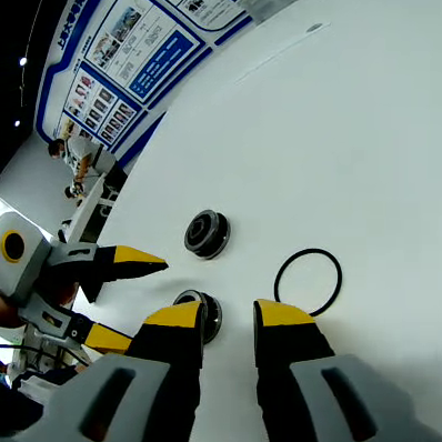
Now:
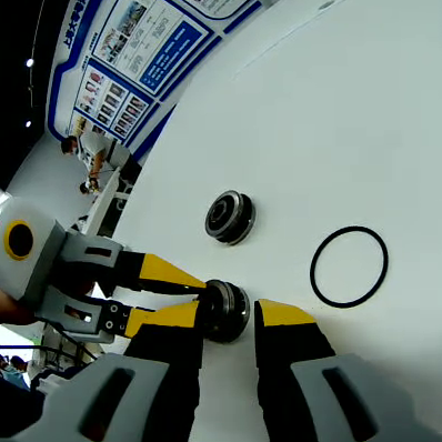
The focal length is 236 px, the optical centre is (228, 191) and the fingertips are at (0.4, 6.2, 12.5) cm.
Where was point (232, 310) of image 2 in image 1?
[206, 317]
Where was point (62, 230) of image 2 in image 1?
[48, 244]
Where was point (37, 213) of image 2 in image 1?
[27, 225]
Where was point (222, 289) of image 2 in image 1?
[197, 298]
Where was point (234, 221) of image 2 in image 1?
[211, 238]
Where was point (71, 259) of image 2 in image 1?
[57, 262]
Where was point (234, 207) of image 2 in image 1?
[211, 224]
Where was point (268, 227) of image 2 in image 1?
[241, 243]
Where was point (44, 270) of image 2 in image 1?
[34, 272]
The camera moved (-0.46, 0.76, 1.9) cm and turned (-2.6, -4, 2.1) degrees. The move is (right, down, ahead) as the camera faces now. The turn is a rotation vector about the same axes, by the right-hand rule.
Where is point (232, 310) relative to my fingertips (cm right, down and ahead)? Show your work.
Same point in image 1: (206, 317)
Lens distortion: too large to triangulate
Depth ≈ 12.8 cm
Right of the camera ≈ 0.2 cm
Down from the camera ≈ 7.1 cm
Offset = (right, down, depth) − fingertips = (0.2, 7.1, 12.8) − (0.4, 6.2, 12.5) = (-0.2, 0.9, 0.3) cm
Between the fingers? yes
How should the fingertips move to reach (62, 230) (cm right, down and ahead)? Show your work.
Same point in image 1: (48, 244)
Lens distortion: too large to triangulate
Depth ≈ 16.3 cm
Right of the camera ≈ -14.2 cm
Down from the camera ≈ 3.4 cm
Offset = (right, down, depth) − fingertips = (-14.2, 3.4, 16.3) − (0.4, 6.2, 12.5) = (-14.6, -2.8, 3.8) cm
Between the fingers? no
